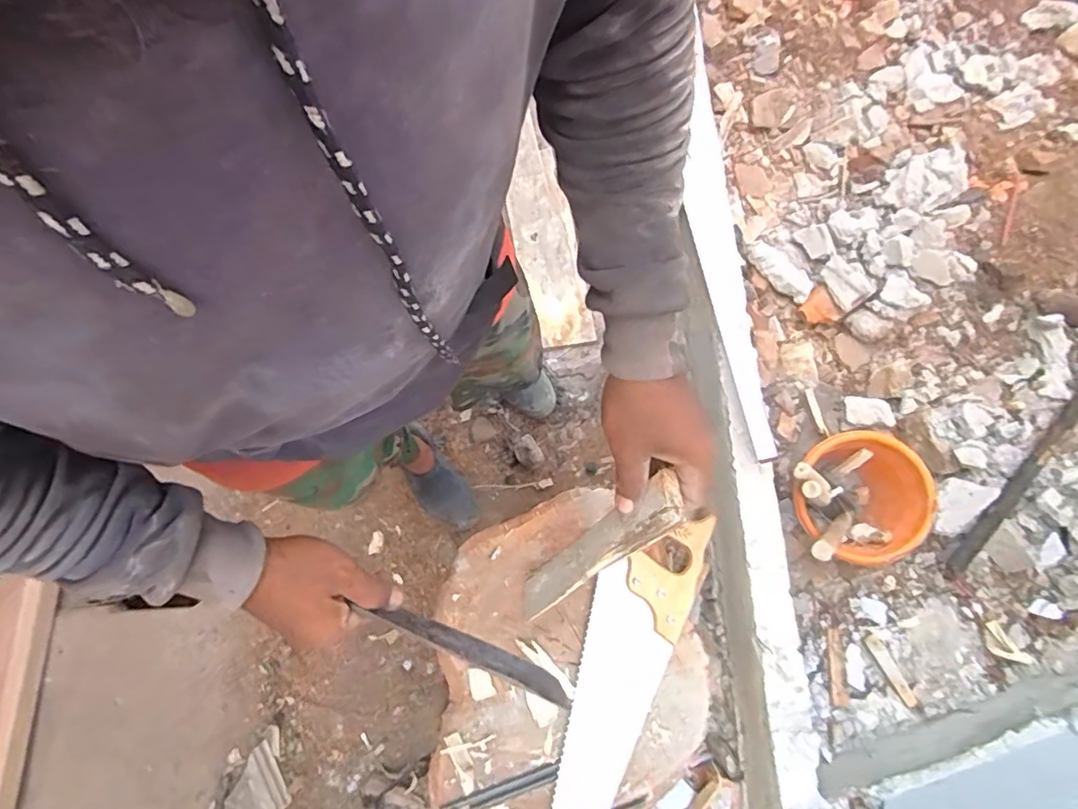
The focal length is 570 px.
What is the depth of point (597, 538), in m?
0.565
